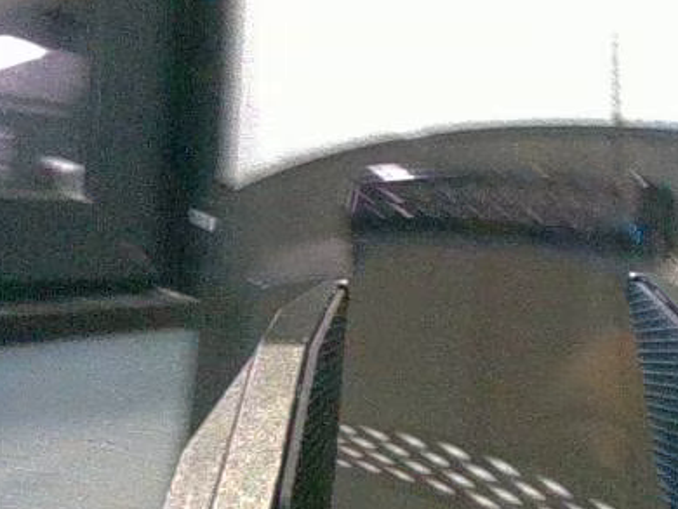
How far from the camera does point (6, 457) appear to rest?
21.01 inches

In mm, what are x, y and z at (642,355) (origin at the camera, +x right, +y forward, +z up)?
(47, 106, -16)

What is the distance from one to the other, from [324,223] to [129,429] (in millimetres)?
293

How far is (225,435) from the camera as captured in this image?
78mm

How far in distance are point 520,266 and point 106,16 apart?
44.5cm

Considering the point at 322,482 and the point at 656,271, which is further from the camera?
the point at 656,271

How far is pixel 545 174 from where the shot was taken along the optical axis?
0.281 metres

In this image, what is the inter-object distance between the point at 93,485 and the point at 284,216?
28.9 centimetres

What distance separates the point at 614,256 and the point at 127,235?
449 mm

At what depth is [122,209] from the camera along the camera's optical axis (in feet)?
1.984

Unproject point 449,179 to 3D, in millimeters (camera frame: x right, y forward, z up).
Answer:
(51, 320, 34)

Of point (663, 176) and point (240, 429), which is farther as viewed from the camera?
point (663, 176)

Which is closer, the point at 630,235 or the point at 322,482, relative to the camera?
the point at 322,482

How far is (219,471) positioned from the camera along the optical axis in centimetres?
7.4

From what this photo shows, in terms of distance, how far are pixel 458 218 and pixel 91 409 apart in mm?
373

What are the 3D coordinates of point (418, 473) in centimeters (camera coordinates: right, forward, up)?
(3.6, 32.2, -9.8)

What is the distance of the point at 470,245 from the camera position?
0.992 feet

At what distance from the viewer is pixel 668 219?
0.244 metres

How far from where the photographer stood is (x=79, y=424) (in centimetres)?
56.1

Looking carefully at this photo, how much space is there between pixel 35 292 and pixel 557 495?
43.4 cm

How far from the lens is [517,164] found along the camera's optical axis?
293mm
